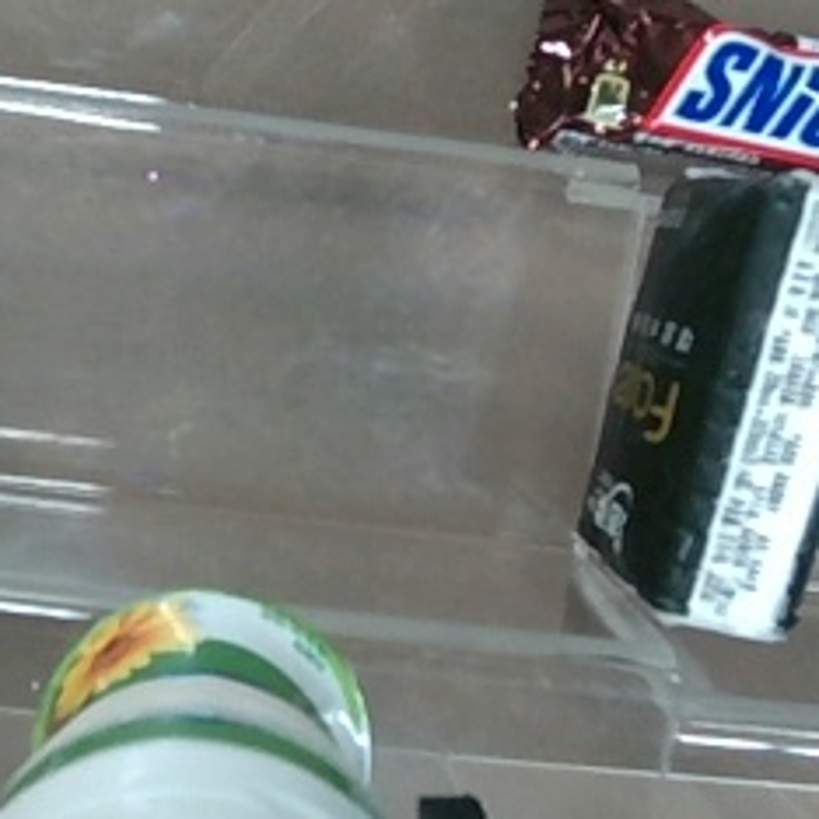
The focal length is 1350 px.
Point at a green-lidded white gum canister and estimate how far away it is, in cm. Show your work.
Pixel: (215, 635)
Edge pixels: (64, 658), (360, 693)
Span in the image = √((360 − 64)² + (693 − 658)²) = 298 px
Actual span ≈ 4.4 cm
Depth = focal length × actual span / span in the image = 1350 × 4.4 / 298 = 19.9 cm
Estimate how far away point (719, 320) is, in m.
0.220
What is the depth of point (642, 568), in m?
0.230
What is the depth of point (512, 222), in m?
0.350
